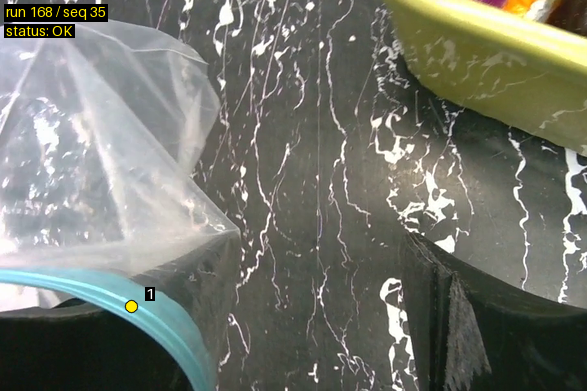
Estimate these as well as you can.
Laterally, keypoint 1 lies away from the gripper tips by 3.5 centimeters left.
